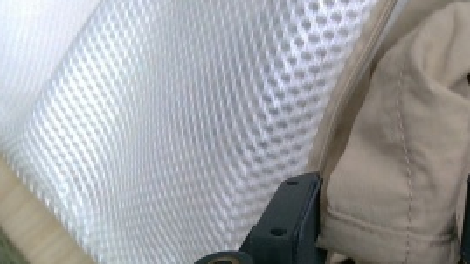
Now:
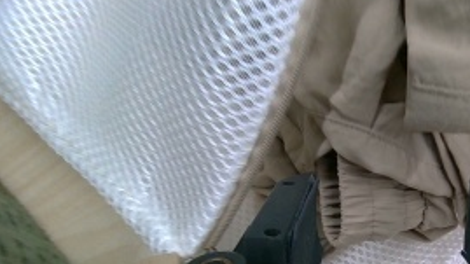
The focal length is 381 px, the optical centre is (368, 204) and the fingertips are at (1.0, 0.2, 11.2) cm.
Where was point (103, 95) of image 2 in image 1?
[130, 191]
